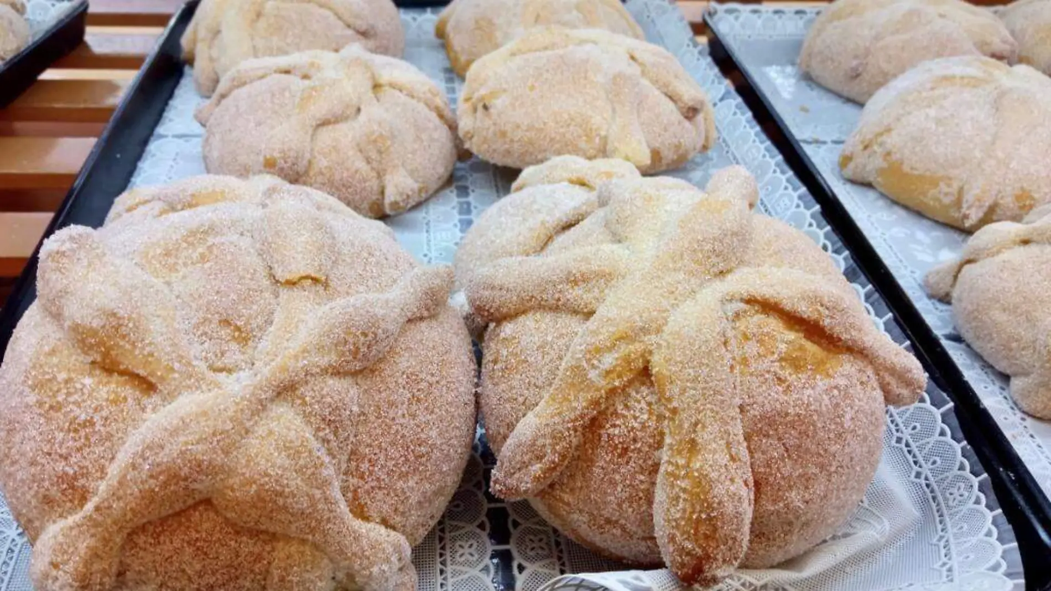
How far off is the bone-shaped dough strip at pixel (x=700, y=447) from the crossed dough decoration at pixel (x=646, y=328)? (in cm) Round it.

4 centimetres

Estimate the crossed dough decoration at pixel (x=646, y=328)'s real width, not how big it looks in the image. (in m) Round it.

0.12 metres

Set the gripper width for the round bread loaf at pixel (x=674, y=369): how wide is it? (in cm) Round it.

14 centimetres

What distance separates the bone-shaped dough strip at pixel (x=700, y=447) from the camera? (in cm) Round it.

32 centimetres

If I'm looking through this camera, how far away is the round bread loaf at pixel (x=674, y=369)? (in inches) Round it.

13 inches

